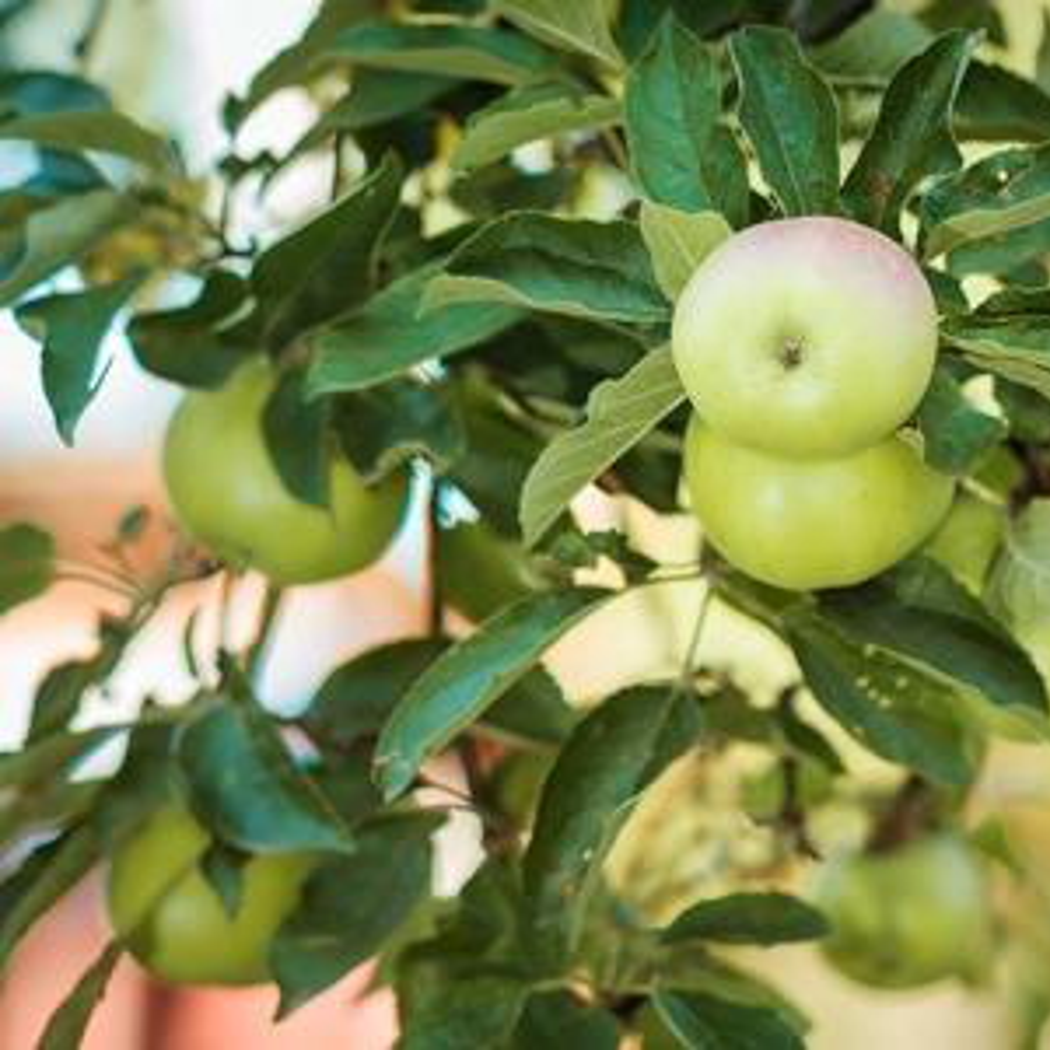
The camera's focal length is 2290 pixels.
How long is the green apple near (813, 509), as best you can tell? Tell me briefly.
At full length, the green apple near (813, 509) measures close to 6.7 centimeters.
